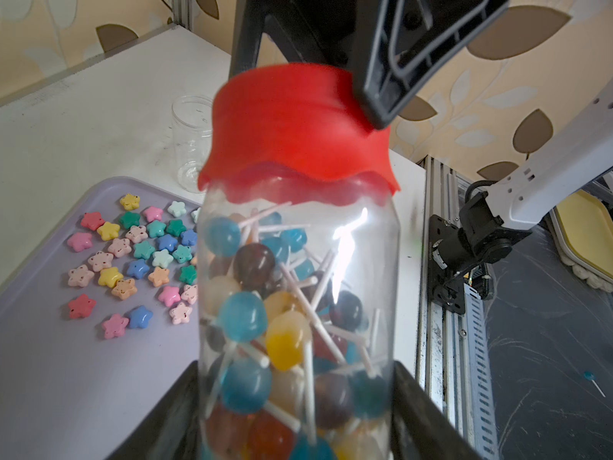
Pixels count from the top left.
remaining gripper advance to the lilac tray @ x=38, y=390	3.4 inches
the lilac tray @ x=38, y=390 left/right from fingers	Left 9.5 inches
